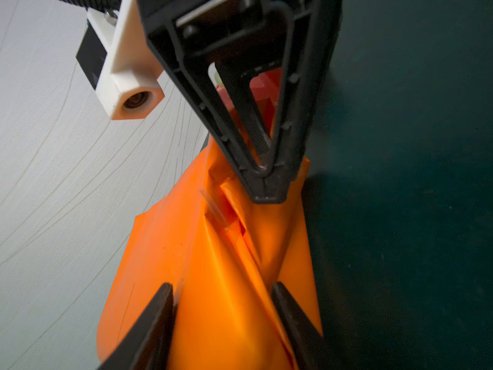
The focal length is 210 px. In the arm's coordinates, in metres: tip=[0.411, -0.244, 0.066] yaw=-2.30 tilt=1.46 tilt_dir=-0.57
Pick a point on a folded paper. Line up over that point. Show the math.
Folded paper: pixel (217, 256)
Going straight down, the gripper lands at: (305, 327)
Gap right in the image ≈ 0.027 m (measured parallel to the ground, though from here the point appears left of the landing spot)
Gap up in the image ≈ -0.004 m
Image right, in the arm's axes = (cos(yaw), sin(yaw)) = (cos(-2.30), sin(-2.30)) = (-0.666, -0.746)
Image up, in the arm's axes = (-sin(yaw), cos(yaw)) = (0.746, -0.666)
Move = gap right × image right + gap up × image up = 0.027 × (-0.666, -0.746) + (-0.004) × (0.746, -0.666) = (-0.021, -0.017) m
New position = tip + move = (0.411, -0.244) + (-0.021, -0.017) = (0.390, -0.261) m
Distance to move = √((-0.021)² + (-0.017)²) = 0.027 m
Lined up to begin with (within 0.02 m)? 0.027 ≥ 0.02, so no
